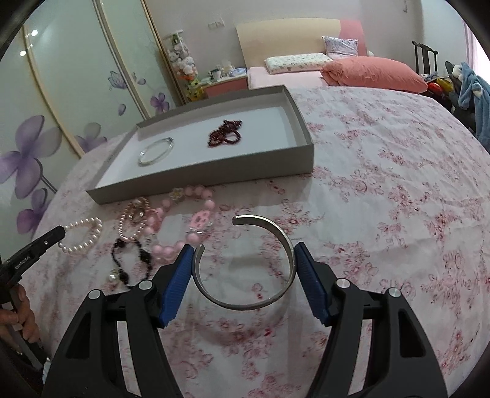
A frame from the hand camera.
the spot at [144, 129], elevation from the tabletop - 1.5 centimeters.
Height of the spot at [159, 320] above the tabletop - 6.9 centimeters.
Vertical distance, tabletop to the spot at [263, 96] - 1.6 centimeters.
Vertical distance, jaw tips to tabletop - 1.6 centimeters.
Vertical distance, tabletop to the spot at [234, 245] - 0.0 centimeters.
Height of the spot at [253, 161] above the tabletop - 2.6 centimeters.
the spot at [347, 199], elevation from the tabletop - 0.0 centimeters.
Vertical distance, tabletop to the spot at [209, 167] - 2.8 centimeters.
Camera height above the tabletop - 13.5 centimeters.
